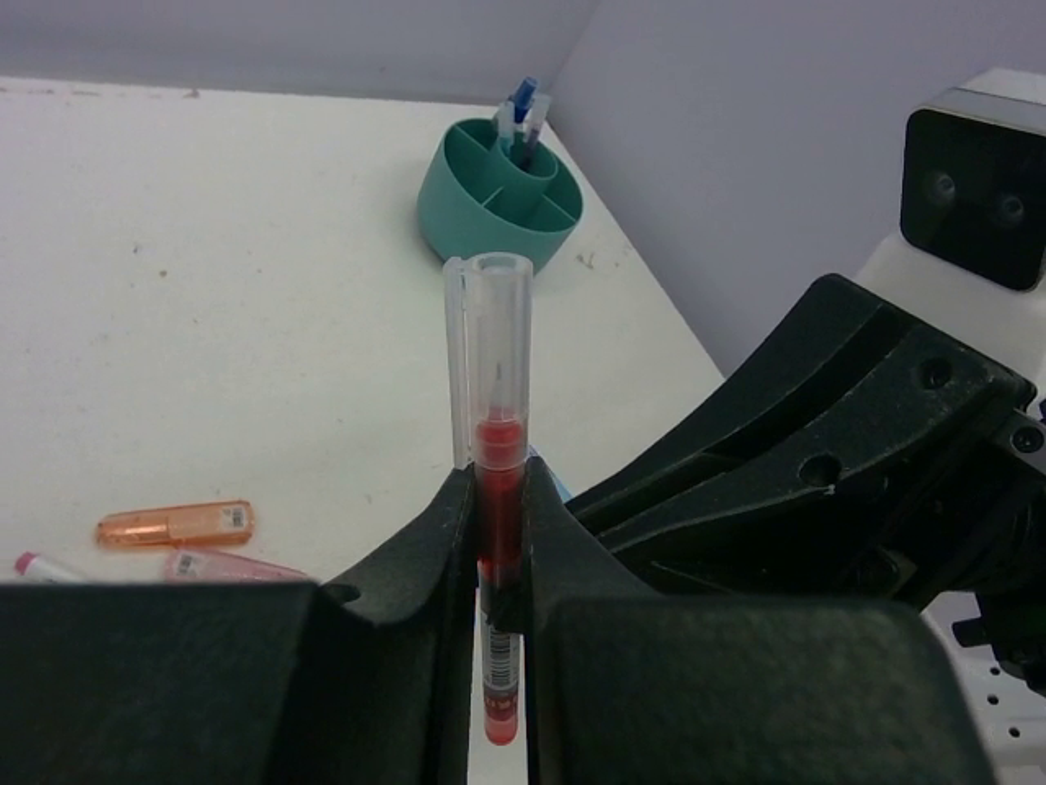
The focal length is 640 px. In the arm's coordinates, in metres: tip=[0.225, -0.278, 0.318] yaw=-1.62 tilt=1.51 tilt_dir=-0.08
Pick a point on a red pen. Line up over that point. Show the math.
Red pen: pixel (487, 285)
Where the gripper would land: (268, 732)
Gap right in the picture ≈ -0.027 m (as if seen from straight overhead; perspective puts the point's pixel right of the landing spot)
Gap up in the picture ≈ 0.007 m
Picture right, in the arm's axes = (cos(yaw), sin(yaw)) = (cos(-1.62), sin(-1.62)) = (-0.049, -0.999)
Picture up, in the arm's axes = (-sin(yaw), cos(yaw)) = (0.999, -0.049)
Move = gap right × picture right + gap up × picture up = -0.027 × (-0.049, -0.999) + 0.007 × (0.999, -0.049) = (0.008, 0.027) m
Goal = tip + move = (0.225, -0.278) + (0.008, 0.027) = (0.233, -0.251) m
Distance to move = √(0.008² + 0.027²) = 0.028 m
Lined up already (within 0.02 m)? 0.028 ≥ 0.02, so no
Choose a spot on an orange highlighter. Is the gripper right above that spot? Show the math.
Orange highlighter: pixel (219, 522)
Where the gripper would land: (268, 732)
Gap right in the picture ≈ -0.059 m
Gap up in the picture ≈ 0.111 m
Picture right, in the arm's axes = (cos(yaw), sin(yaw)) = (cos(-1.62), sin(-1.62)) = (-0.049, -0.999)
Picture up, in the arm's axes = (-sin(yaw), cos(yaw)) = (0.999, -0.049)
Move = gap right × picture right + gap up × picture up = -0.059 × (-0.049, -0.999) + 0.111 × (0.999, -0.049) = (0.114, 0.054) m
Goal = tip + move = (0.225, -0.278) + (0.114, 0.054) = (0.339, -0.224) m
Distance to move = √(0.114² + 0.054²) = 0.126 m
Lined up (within 0.02 m)? 0.126 ≥ 0.02, so no
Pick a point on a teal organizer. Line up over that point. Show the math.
Teal organizer: pixel (481, 205)
Where the gripper would land: (268, 732)
Gap right in the picture ≈ 0.063 m
Gap up in the picture ≈ 0.400 m
Picture right, in the arm's axes = (cos(yaw), sin(yaw)) = (cos(-1.62), sin(-1.62)) = (-0.049, -0.999)
Picture up, in the arm's axes = (-sin(yaw), cos(yaw)) = (0.999, -0.049)
Move = gap right × picture right + gap up × picture up = 0.063 × (-0.049, -0.999) + 0.400 × (0.999, -0.049) = (0.397, -0.083) m
Goal = tip + move = (0.225, -0.278) + (0.397, -0.083) = (0.622, -0.361) m
Distance to move = √(0.397² + (-0.083)²) = 0.406 m
Lined up already (within 0.02 m)? 0.406 ≥ 0.02, so no
